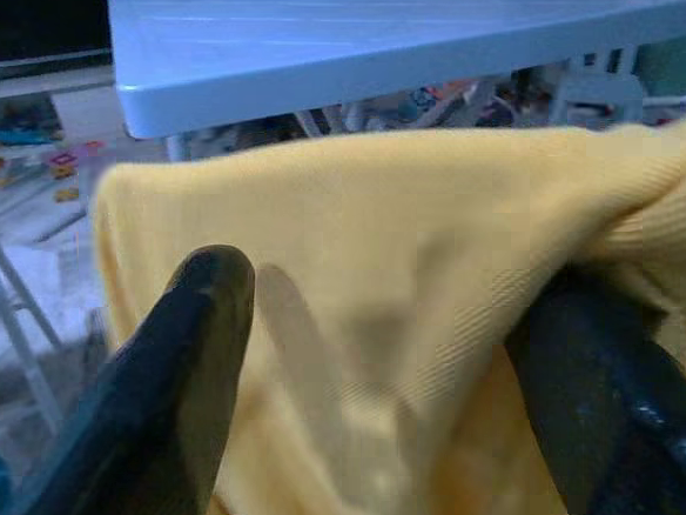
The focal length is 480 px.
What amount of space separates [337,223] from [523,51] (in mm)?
498

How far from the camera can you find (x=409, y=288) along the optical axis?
91 millimetres

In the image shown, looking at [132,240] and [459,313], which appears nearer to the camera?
[459,313]

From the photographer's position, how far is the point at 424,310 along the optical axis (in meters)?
0.09

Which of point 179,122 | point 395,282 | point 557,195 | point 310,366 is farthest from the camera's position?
point 179,122

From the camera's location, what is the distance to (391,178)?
92 mm

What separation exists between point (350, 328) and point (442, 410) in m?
0.03

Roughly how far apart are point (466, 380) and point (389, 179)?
0.04 m

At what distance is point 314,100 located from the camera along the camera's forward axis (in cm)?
43.9

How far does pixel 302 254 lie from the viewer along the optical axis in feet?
0.36

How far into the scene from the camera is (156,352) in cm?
6.3

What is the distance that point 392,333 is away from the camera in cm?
9.5

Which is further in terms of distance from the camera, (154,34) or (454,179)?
(154,34)

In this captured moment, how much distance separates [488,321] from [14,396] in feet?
4.02

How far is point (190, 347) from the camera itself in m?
0.07

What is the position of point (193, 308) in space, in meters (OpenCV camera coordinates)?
(-0.022, 0.008, 0.072)

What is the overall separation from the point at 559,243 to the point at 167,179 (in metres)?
0.10

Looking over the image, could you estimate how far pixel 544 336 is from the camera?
7.2 centimetres

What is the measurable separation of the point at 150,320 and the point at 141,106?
0.37m

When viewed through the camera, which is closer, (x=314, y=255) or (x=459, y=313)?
(x=459, y=313)

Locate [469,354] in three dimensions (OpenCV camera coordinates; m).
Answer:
(0.021, 0.016, 0.078)

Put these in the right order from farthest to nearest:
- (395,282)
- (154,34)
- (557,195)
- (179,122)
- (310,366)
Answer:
(154,34), (179,122), (310,366), (395,282), (557,195)

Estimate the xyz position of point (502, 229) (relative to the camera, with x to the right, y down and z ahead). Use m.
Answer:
(0.025, -0.004, 0.075)
